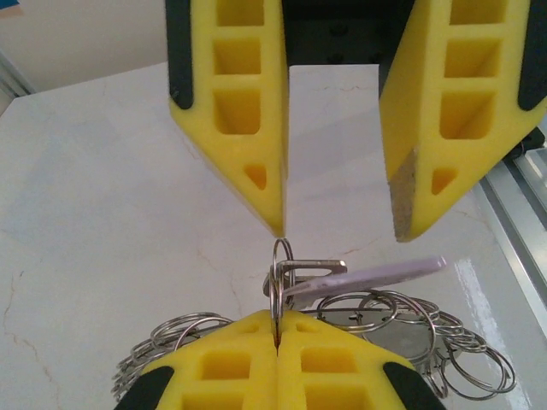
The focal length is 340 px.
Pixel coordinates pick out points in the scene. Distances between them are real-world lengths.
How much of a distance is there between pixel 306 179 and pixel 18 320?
12.83 inches

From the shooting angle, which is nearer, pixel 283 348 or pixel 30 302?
pixel 283 348

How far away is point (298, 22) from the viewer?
4.50 inches

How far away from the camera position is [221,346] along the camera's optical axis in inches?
2.84

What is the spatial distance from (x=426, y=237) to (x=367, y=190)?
73 millimetres

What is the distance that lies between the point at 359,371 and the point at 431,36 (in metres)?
0.070

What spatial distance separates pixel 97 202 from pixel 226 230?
188 mm

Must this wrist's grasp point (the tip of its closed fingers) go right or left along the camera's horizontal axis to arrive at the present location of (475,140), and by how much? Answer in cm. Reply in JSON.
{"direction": "right", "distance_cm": 4.2}

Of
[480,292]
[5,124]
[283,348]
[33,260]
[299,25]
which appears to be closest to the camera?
[283,348]

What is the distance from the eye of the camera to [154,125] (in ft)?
1.610

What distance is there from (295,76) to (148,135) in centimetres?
22.9

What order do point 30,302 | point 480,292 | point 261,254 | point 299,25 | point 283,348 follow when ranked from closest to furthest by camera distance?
point 283,348 → point 299,25 → point 480,292 → point 261,254 → point 30,302

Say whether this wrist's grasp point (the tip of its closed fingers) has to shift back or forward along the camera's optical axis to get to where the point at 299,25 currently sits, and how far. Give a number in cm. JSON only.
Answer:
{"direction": "forward", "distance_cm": 2.2}

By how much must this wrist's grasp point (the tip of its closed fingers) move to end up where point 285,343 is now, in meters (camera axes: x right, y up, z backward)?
(0.001, 0.005, 0.022)

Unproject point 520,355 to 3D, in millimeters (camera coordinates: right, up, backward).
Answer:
(168, -103, -227)

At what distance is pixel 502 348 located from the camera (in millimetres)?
231

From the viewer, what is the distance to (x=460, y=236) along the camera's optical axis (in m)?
0.287

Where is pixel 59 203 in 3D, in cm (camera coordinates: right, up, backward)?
(-27.7, 0.1, -43.0)

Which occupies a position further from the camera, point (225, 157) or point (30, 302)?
point (30, 302)

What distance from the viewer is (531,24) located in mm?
69

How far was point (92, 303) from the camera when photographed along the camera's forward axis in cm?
32.6

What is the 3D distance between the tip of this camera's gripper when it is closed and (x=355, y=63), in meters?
0.101

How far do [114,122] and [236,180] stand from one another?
0.517 meters

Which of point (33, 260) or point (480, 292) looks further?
point (33, 260)

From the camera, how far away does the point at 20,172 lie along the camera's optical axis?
0.492 m

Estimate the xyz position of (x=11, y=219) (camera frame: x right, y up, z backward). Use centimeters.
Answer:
(-34.0, -2.0, -43.1)

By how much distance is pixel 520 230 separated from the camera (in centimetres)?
27.9
